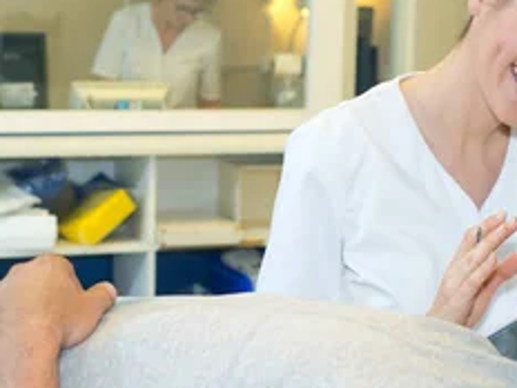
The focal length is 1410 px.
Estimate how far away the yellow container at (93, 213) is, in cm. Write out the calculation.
Opposite edges: (69, 242), (126, 189)
True size ≈ 21.2 cm
Apparent size = sqrt((126 - 69)^2 + (242 - 189)^2) = 78 px
Depth = focal length * true size / apparent size = 1410 * 21.2 / 78 = 383.2 cm
